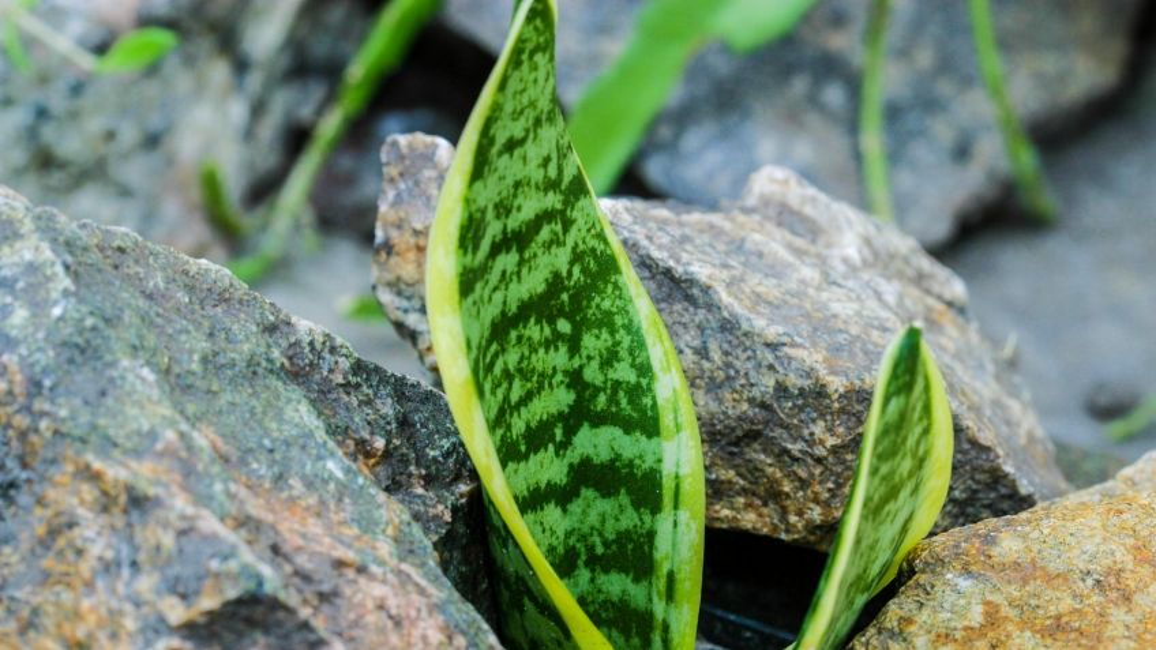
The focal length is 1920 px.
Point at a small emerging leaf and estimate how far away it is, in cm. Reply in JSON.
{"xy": [137, 49], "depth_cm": 58.2}
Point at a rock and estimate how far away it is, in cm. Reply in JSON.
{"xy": [779, 344], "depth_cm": 42.8}
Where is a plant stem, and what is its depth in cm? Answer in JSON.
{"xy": [221, 203], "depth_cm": 74.8}
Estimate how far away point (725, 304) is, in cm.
43.3
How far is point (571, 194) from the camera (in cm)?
37.3
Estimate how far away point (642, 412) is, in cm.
38.2
